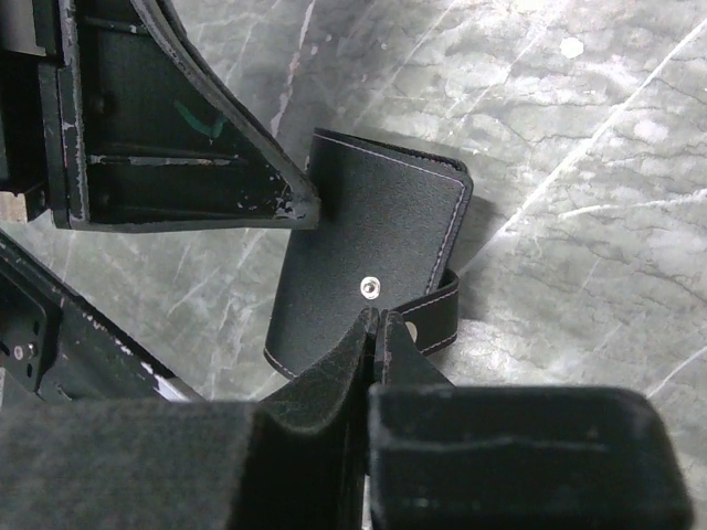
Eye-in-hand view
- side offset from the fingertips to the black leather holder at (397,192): right by 0.4 centimetres
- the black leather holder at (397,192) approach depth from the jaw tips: 5.3 centimetres
